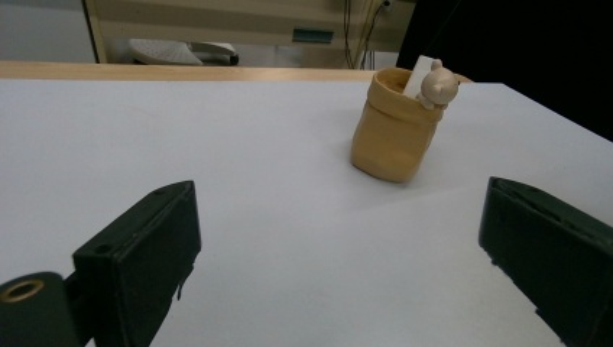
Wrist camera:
Question: the spot at pixel x=573, y=169 vs the bear @ x=437, y=86, which is further away
Answer: the spot at pixel x=573, y=169

Question: I need to know which of the spot at pixel x=278, y=139 and the spot at pixel x=375, y=32 is farther from the camera.
Answer: the spot at pixel x=375, y=32

Question: What depth does the camera see the spot at pixel x=127, y=88 at?
Answer: 0.324 meters

Question: Would the spot at pixel x=216, y=35 be farther from the viewpoint than the spot at pixel x=571, y=151? Reply YES or NO.
Answer: YES

Question: How far is the spot at pixel x=127, y=88 to the spot at pixel x=278, y=139?
Answer: 0.169 meters

Question: From this vantage point, how far off is the spot at pixel x=411, y=146?
Answer: 0.261 meters

Question: For the log: distance between the bear @ x=437, y=86 and the spot at pixel x=216, y=35?
Answer: 1.322 meters

